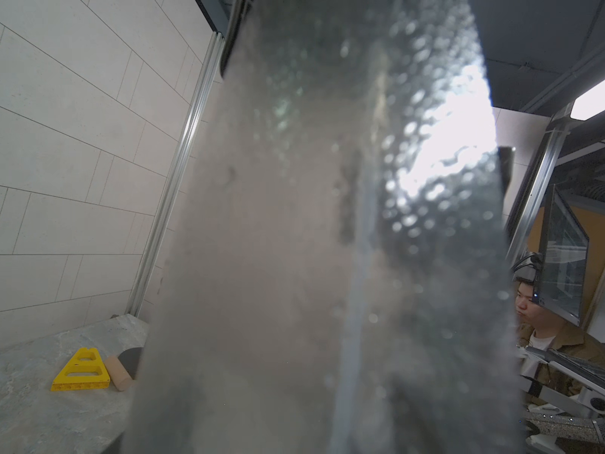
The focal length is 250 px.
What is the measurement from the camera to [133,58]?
0.626 meters

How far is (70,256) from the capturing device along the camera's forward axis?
61.3 cm

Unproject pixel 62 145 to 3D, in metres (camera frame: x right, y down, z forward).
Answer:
(-0.523, -0.165, 0.535)

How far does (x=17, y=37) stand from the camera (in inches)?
16.99

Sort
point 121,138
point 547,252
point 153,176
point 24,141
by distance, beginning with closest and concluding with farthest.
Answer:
1. point 24,141
2. point 547,252
3. point 121,138
4. point 153,176

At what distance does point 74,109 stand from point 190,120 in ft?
1.119

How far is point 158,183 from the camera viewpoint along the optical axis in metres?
0.808

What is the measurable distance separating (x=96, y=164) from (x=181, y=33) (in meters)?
0.425

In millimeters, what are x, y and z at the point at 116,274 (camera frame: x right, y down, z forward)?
(-576, 139, 755)

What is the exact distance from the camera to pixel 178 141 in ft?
2.756

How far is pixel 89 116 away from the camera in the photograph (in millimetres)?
571

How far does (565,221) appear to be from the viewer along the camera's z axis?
627mm

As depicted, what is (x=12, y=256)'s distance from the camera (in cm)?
50.2

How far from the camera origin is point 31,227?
1.706ft

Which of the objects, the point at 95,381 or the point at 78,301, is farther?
the point at 78,301

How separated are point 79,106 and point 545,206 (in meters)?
1.036

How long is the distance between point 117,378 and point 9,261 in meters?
0.320

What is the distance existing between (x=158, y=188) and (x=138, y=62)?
329 millimetres

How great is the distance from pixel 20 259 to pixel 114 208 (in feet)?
0.734

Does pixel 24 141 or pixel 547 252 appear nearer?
pixel 24 141

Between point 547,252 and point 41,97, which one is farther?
point 547,252

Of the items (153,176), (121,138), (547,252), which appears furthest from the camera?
(153,176)

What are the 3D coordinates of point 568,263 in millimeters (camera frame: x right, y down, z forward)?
(648, 84, 646)
